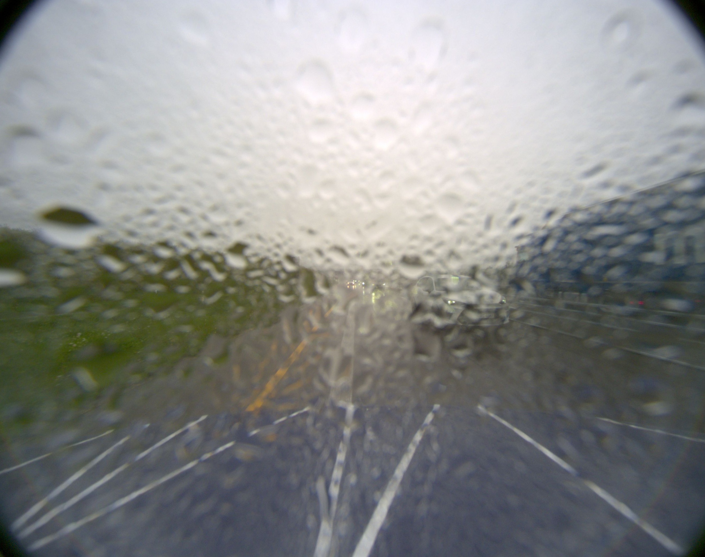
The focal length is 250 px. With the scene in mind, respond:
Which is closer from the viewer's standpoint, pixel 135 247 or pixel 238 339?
pixel 238 339

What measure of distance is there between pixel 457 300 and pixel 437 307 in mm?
623

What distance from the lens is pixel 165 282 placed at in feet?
88.4

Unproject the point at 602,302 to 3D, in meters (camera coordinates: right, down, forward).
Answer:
(8.77, 0.74, 8.74)

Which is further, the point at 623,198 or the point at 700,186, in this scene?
the point at 623,198

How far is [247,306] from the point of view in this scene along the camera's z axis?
19120 mm

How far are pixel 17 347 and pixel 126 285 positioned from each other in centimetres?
2040

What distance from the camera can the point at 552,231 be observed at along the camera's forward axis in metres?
11.1

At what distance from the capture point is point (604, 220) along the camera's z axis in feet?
28.1

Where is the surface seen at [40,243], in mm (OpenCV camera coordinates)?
(-29253, -3488, 23107)

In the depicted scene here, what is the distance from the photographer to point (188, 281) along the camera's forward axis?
96.5 ft

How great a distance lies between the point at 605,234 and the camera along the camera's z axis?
8.53 metres

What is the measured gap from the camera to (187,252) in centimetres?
3462

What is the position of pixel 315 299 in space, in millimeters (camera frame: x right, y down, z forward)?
(-3358, 1581, 21709)

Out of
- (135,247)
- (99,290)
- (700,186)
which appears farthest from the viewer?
(135,247)

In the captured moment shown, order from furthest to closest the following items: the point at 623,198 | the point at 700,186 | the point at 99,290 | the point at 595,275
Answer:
the point at 99,290, the point at 595,275, the point at 623,198, the point at 700,186

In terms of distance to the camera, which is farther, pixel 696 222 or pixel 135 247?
pixel 135 247

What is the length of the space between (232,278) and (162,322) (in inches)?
996

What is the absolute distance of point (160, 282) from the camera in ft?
86.5

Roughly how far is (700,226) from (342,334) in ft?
31.2

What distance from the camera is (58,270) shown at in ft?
70.9

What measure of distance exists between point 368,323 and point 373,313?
2758 mm

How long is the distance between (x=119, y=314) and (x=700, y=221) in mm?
23640
